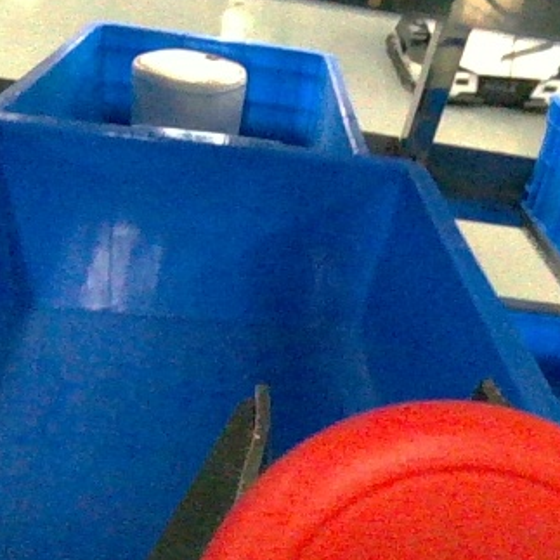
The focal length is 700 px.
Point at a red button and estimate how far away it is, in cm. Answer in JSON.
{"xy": [463, 550], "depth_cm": 7.1}
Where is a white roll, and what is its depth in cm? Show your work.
Location: (191, 91)
Edges: (132, 84), (244, 96)
Apparent span = sqrt((244 - 132)^2 + (96 - 84)^2) = 113 px
Actual span: about 13.6 cm
Distance from the camera = focal length * actual span / apparent span = 700 * 13.6 / 113 = 84.2 cm
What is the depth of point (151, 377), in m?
0.558
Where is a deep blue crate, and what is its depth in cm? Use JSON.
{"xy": [47, 361], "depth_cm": 55.1}
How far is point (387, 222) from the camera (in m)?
0.587
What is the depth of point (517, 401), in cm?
34.8
